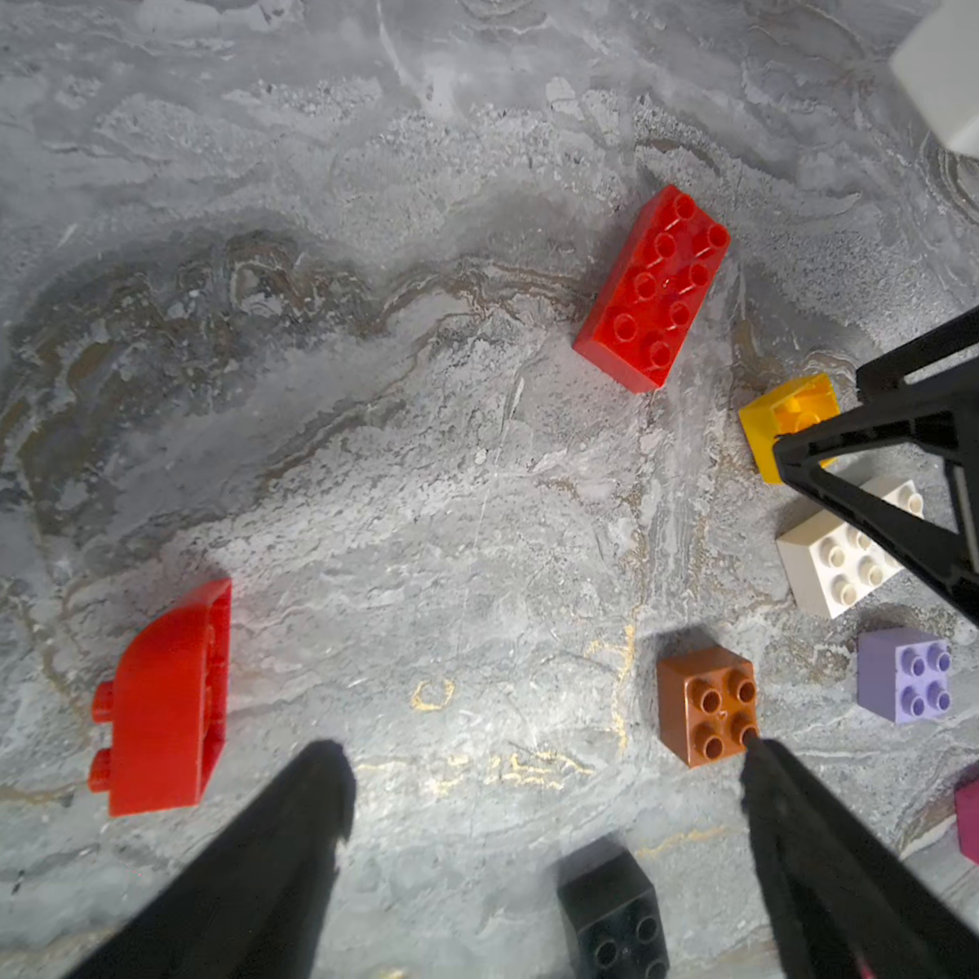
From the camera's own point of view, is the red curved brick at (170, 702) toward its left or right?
left
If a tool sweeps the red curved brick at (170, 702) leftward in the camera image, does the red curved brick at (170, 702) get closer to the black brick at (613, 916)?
no
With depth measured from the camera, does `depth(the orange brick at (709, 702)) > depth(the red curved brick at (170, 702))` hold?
yes
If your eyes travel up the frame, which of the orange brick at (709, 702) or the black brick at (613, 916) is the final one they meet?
the orange brick
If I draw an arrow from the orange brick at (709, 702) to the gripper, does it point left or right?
left
